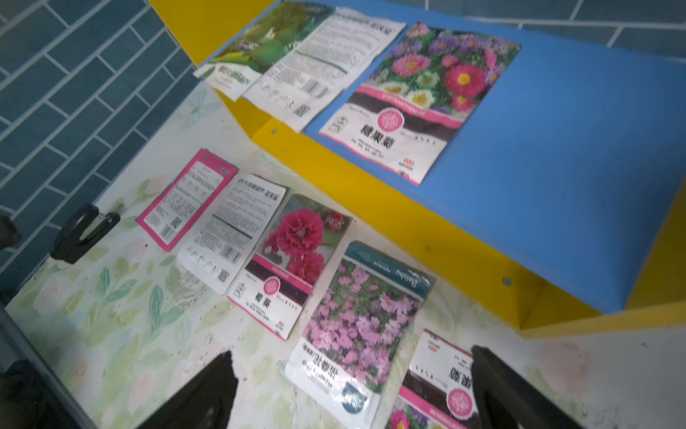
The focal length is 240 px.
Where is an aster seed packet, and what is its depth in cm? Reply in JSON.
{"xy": [339, 362], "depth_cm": 27.8}
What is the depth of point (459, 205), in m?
0.180
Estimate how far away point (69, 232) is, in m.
0.411
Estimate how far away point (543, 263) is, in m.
0.154
